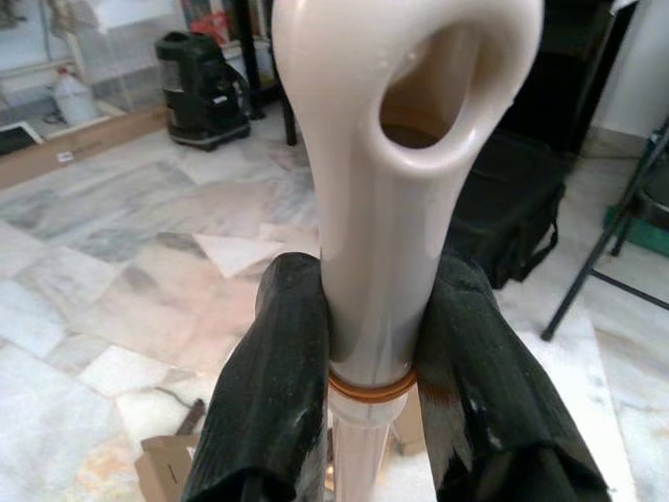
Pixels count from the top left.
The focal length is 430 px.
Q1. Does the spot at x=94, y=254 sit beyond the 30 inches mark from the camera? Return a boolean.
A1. True

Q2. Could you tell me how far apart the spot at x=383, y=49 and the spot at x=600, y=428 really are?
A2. 959 millimetres

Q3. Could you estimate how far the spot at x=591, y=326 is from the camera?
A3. 980 millimetres

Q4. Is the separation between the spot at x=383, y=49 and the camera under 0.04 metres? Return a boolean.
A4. False

